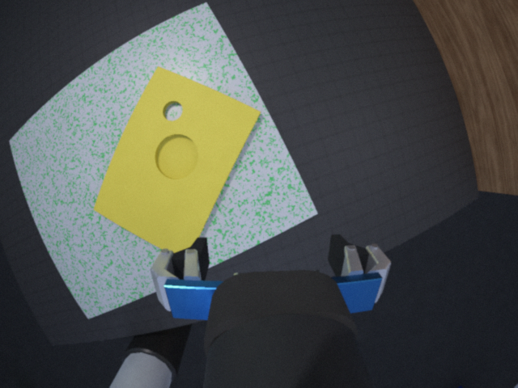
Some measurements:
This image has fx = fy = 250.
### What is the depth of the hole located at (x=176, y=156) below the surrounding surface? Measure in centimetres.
~0.8 cm

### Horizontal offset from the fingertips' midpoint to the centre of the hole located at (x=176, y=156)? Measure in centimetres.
~11.5 cm

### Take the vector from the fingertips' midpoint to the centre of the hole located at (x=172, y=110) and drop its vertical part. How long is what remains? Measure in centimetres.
~15.7 cm

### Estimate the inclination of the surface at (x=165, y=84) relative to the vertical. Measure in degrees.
~90 degrees

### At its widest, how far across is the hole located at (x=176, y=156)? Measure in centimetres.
~5.3 cm

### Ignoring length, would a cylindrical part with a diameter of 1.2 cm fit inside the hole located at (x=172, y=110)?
yes

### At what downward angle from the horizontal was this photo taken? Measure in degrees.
~83 degrees

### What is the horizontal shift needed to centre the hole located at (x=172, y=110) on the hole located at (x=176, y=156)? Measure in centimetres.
~5.5 cm

